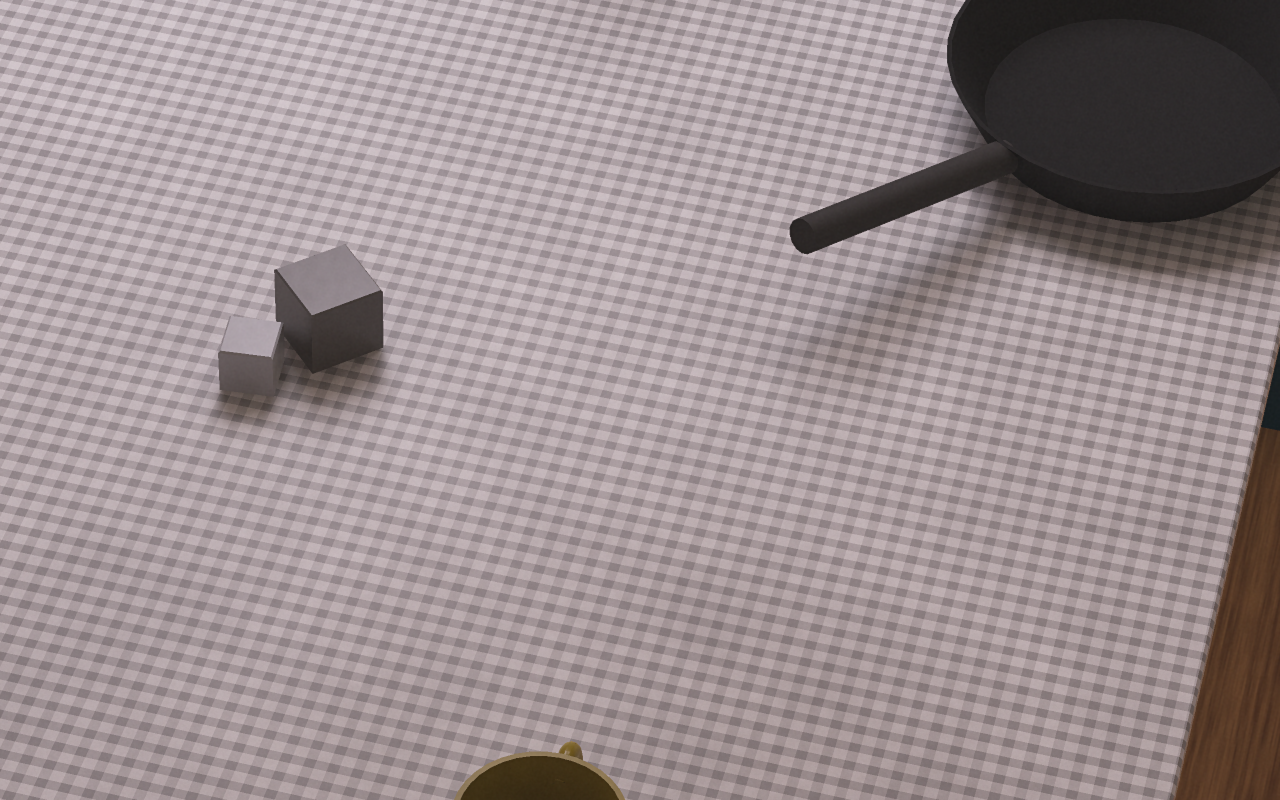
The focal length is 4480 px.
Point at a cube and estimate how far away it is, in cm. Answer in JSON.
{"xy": [329, 308], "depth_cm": 257.3}
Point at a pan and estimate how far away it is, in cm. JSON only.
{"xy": [1099, 111], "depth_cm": 278.5}
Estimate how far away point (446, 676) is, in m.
2.44
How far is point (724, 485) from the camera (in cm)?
254.7
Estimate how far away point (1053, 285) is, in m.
2.68
